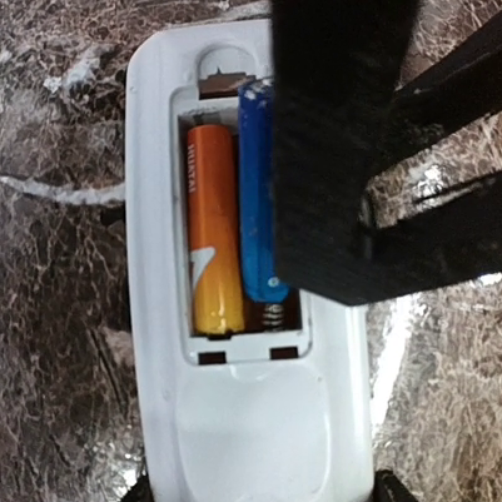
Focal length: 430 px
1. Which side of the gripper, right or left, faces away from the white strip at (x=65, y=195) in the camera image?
right
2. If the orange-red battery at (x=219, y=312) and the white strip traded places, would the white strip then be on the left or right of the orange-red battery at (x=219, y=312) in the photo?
right
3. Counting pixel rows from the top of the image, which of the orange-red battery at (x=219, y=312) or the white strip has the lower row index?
the white strip
